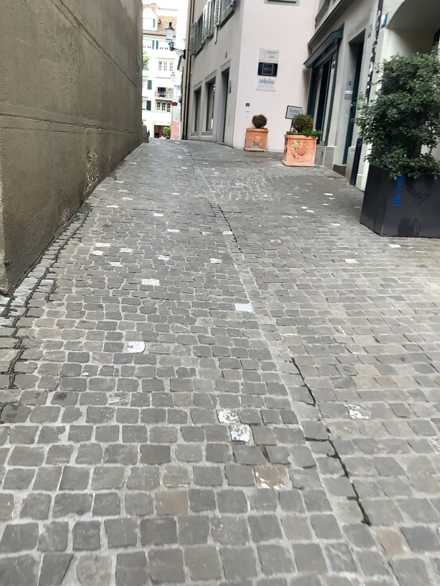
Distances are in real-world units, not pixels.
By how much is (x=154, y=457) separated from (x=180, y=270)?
6.27 feet

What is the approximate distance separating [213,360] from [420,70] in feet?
10.7

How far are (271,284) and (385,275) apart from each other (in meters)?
0.90

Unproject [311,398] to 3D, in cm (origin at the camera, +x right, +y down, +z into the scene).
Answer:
(41, 47, 226)

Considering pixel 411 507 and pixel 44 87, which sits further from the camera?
pixel 44 87

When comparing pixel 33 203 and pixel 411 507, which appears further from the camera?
pixel 33 203

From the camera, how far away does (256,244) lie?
4340 mm

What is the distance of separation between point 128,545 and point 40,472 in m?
0.41

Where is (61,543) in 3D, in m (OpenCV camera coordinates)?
(-0.44, 0.70, 1.43)

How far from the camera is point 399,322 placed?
298 cm

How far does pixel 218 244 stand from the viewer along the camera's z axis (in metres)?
4.24

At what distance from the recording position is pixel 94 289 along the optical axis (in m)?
3.06

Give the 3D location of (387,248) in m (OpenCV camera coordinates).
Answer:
(1.44, -0.38, 4.33)

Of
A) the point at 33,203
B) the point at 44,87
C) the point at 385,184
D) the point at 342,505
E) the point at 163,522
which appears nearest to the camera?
the point at 163,522

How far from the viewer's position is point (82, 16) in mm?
4844

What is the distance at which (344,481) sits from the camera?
1.81 meters

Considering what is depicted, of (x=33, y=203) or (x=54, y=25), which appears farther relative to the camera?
(x=54, y=25)

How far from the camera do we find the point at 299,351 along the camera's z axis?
264cm

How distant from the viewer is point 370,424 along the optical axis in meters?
2.10

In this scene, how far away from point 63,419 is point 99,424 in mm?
135

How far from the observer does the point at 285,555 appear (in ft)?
4.91

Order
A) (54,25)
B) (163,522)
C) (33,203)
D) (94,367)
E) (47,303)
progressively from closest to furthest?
(163,522), (94,367), (47,303), (33,203), (54,25)

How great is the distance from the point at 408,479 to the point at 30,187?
256 centimetres
